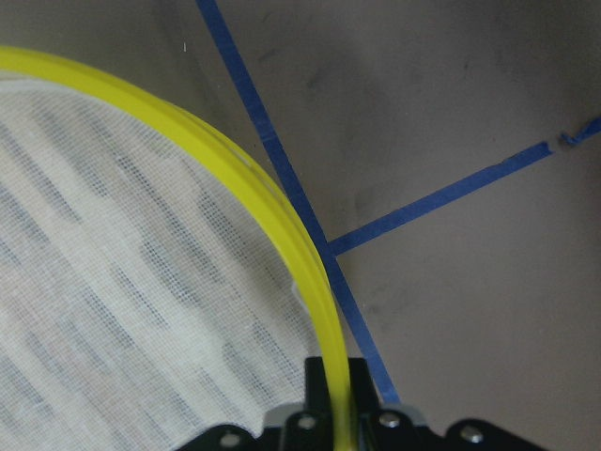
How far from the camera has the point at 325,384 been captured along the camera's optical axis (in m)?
0.136

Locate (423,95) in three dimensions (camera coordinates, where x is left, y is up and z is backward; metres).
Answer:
(-0.071, 0.076, -0.260)

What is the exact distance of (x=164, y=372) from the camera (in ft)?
0.546

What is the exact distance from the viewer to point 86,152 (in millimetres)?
146

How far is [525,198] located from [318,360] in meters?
0.189

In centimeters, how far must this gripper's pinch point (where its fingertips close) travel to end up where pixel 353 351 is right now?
12.3

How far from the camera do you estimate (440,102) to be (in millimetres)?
262

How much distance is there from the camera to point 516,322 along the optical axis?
28.4 centimetres

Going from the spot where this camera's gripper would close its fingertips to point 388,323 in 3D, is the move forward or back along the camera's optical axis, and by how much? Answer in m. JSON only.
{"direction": "forward", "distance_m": 0.118}

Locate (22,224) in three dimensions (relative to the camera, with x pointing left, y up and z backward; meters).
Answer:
(0.099, -0.001, -0.150)

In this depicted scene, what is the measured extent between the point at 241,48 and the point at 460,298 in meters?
0.204

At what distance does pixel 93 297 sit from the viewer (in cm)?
15.9

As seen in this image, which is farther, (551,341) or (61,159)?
(551,341)

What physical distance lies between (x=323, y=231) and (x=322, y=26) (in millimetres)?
120

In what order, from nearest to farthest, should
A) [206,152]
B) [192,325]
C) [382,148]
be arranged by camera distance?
[206,152] < [192,325] < [382,148]

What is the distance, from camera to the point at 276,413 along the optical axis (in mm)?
125

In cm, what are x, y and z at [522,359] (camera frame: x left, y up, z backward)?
(-14.4, -9.1, -28.7)

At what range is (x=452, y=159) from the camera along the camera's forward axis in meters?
0.266

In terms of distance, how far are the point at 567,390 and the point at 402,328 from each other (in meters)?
0.125

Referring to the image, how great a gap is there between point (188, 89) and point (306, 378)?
181mm

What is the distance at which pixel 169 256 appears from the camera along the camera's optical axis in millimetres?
157

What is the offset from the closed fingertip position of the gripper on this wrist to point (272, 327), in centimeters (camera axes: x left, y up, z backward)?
(2.3, 2.0, -0.5)

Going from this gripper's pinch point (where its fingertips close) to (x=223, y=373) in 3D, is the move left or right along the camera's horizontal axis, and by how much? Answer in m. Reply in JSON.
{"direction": "left", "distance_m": 0.043}

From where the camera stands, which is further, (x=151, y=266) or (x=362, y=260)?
(x=362, y=260)

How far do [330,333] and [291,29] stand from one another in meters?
0.190

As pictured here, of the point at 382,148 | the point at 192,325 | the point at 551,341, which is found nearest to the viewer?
the point at 192,325

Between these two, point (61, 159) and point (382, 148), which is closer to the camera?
point (61, 159)
